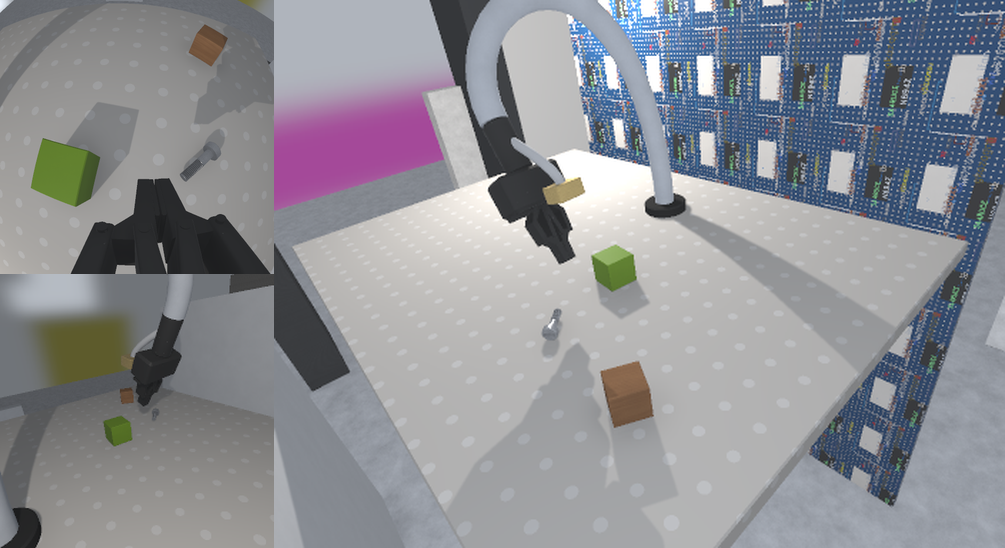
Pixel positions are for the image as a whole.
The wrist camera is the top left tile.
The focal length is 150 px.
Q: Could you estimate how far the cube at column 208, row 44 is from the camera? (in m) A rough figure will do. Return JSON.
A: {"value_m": 0.18}
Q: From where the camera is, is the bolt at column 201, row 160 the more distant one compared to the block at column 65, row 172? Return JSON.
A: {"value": true}
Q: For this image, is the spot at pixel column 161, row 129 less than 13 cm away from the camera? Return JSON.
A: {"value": false}
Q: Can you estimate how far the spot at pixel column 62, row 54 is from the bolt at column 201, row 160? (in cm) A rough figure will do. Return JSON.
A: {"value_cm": 27}
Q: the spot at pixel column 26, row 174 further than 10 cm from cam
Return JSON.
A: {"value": true}
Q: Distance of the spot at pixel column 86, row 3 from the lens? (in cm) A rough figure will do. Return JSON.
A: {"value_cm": 157}
